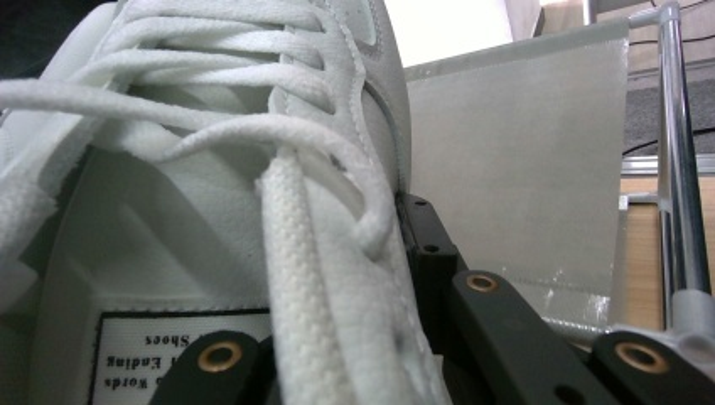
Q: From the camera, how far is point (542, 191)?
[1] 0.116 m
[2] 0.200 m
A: [2]
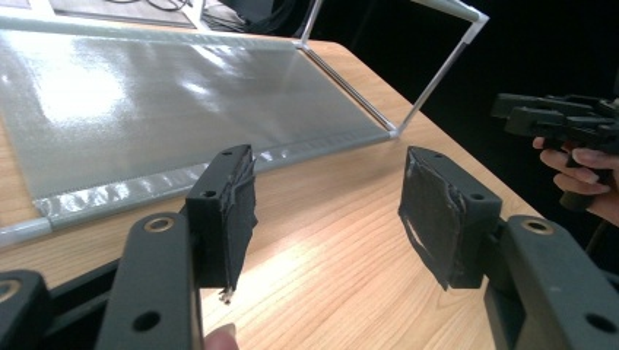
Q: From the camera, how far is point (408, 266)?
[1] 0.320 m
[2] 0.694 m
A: [1]
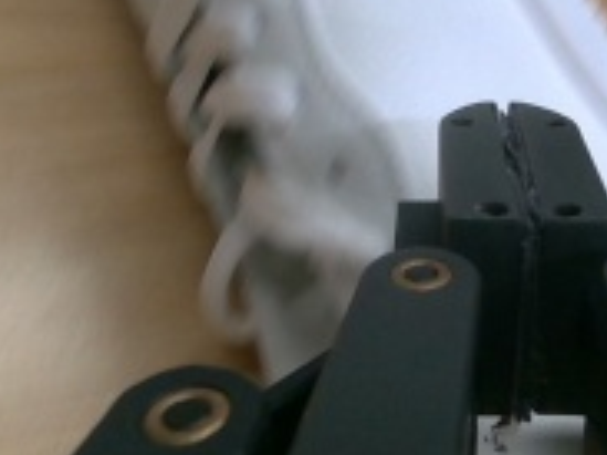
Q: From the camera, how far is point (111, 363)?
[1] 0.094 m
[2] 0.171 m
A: [2]
